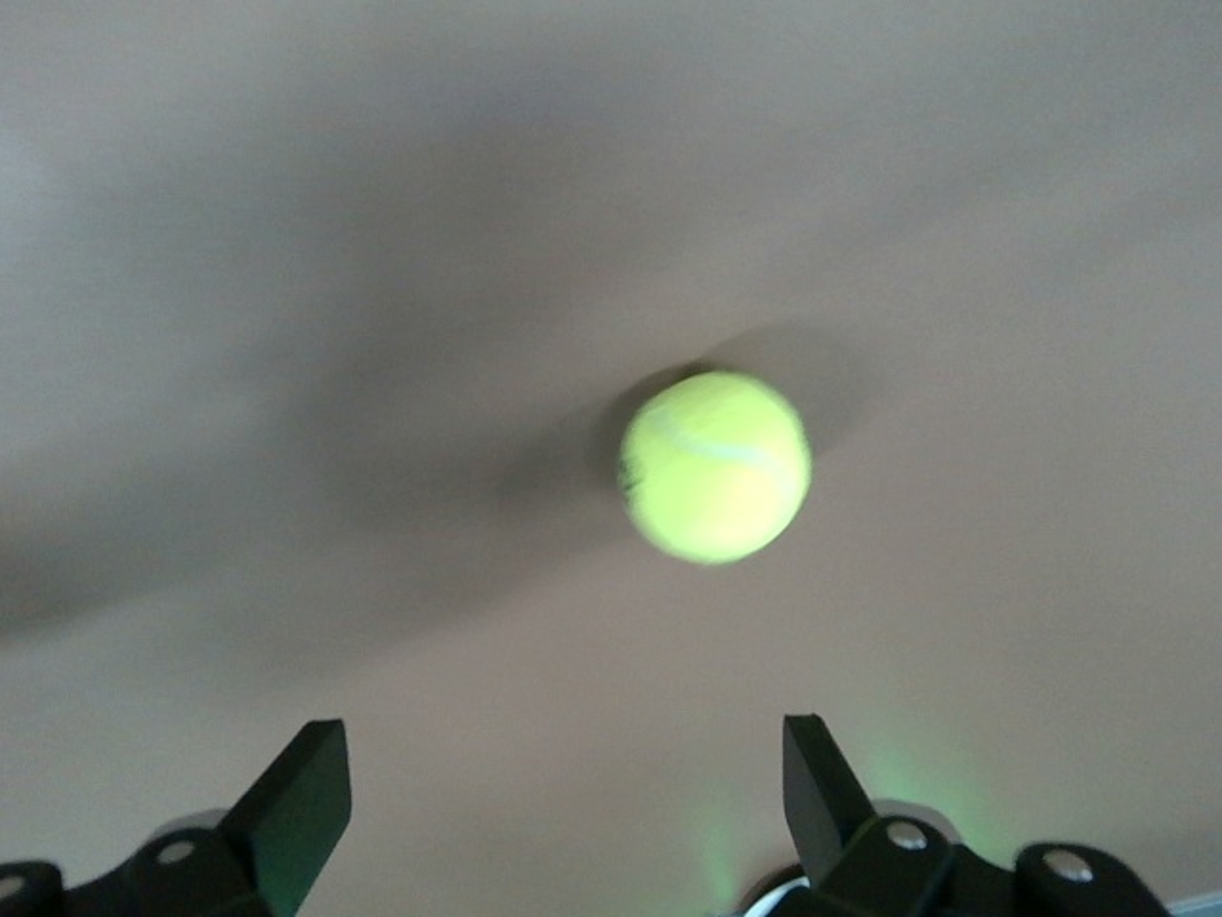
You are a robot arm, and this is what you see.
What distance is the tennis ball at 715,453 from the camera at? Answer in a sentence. In camera coordinates, the tennis ball at 715,453 has a depth of 252 mm.
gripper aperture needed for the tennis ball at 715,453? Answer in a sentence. The real width of the tennis ball at 715,453 is roughly 70 mm.
